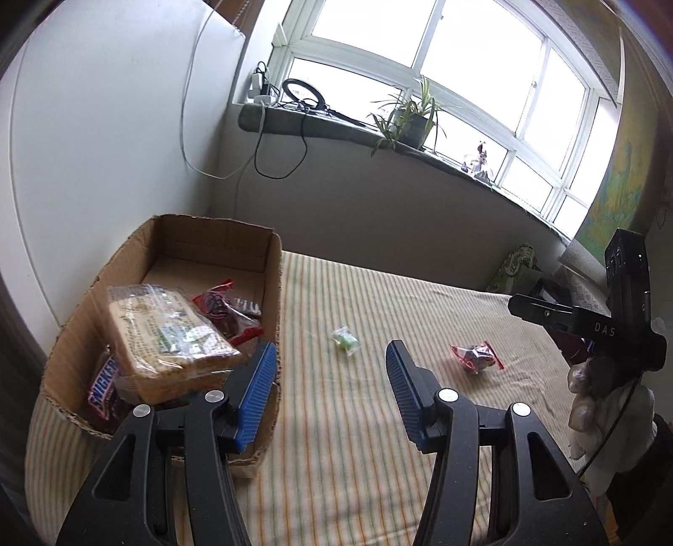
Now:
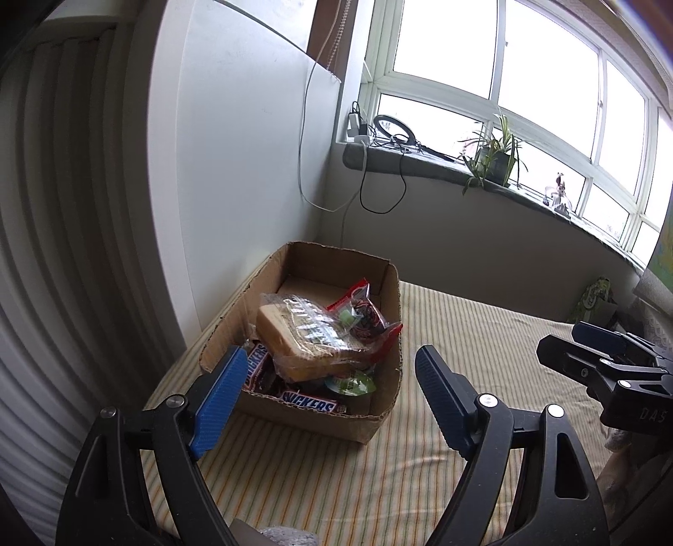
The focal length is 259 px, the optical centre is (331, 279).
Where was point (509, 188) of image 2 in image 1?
[424, 152]
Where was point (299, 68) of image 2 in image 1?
[190, 15]
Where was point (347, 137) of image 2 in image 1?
[247, 99]
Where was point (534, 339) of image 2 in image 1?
[458, 314]
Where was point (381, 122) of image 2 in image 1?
[290, 86]
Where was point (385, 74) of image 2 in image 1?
[302, 38]
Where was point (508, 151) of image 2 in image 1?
[426, 115]
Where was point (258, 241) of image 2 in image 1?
[126, 218]
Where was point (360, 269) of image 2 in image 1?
[238, 242]
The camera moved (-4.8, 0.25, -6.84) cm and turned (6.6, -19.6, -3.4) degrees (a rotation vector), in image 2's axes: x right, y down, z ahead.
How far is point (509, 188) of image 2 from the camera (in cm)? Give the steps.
Match in image 1: (424, 152)
Lens distortion: too large to triangulate
Estimated depth ≈ 66.2 cm
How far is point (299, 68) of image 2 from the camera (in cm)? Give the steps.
Match in image 1: (190, 15)
Lens distortion: too large to triangulate
Estimated depth ≈ 34.7 cm
